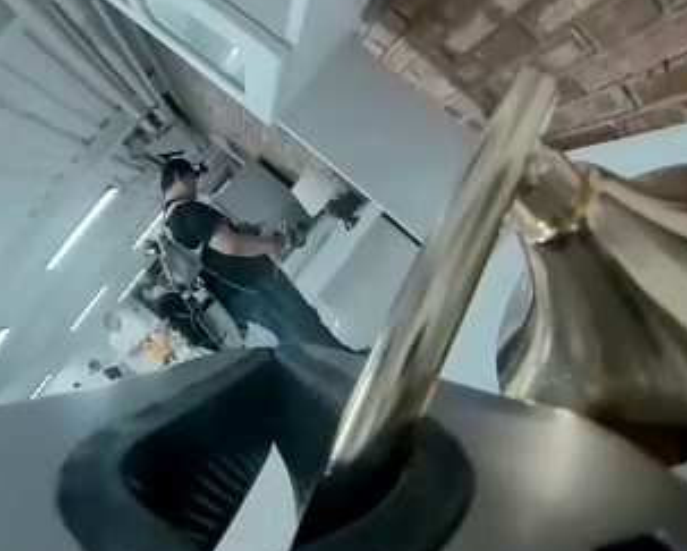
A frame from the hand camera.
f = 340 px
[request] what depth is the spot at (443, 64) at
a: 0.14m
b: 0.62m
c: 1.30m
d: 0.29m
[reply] b
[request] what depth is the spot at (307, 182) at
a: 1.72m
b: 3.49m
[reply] a
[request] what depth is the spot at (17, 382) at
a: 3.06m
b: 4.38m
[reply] a
